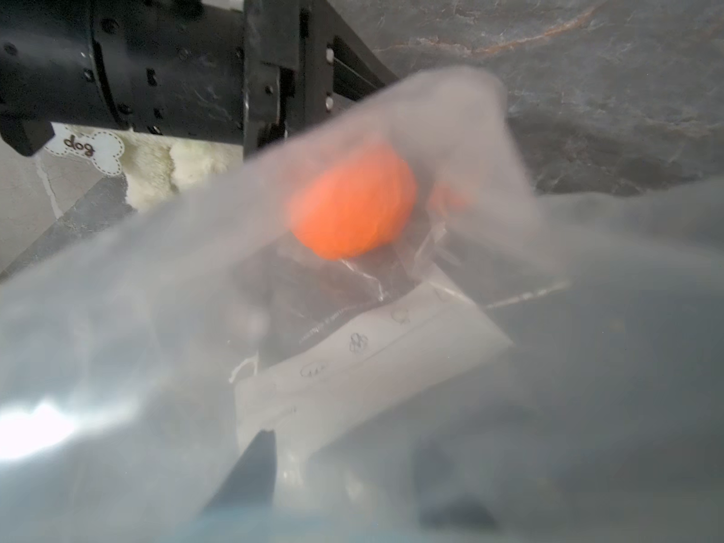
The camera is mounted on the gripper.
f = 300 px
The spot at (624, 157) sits 16 cm from the camera.
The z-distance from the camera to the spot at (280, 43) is 11 cm.
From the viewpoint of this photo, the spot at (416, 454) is 14 cm away.
